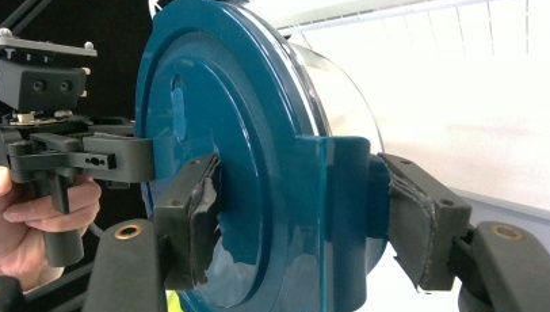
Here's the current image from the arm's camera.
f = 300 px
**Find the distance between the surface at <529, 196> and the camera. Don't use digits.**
Two hundred twenty-one millimetres

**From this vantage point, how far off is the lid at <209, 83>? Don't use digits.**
One hundred two millimetres

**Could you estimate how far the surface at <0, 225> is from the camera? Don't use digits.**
Two hundred seventeen millimetres

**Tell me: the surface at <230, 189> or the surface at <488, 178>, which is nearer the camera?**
The surface at <230, 189>

